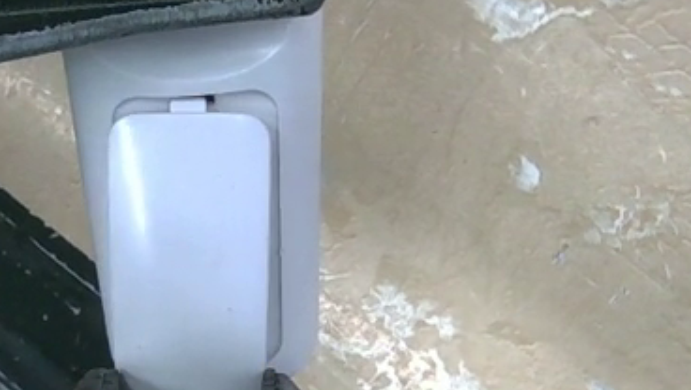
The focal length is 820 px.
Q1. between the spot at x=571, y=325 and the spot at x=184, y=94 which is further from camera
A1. The spot at x=571, y=325

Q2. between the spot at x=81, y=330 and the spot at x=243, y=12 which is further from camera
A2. The spot at x=81, y=330

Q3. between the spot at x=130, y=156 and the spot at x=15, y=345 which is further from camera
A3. The spot at x=15, y=345

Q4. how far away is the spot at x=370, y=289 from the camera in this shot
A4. 26.0 cm

